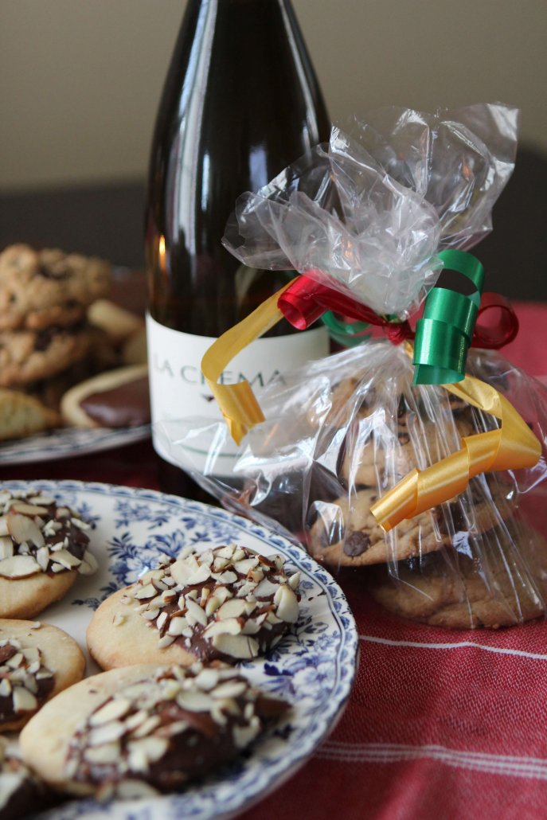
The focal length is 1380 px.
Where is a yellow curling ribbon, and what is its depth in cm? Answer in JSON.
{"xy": [462, 461], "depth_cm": 47.5}
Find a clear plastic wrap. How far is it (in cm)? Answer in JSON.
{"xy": [380, 202], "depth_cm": 49.5}
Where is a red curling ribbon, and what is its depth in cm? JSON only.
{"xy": [333, 300], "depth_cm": 50.4}
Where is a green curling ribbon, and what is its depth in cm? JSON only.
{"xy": [448, 321], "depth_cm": 47.7}
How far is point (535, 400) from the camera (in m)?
0.52
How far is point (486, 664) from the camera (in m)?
0.47
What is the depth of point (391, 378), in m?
0.51
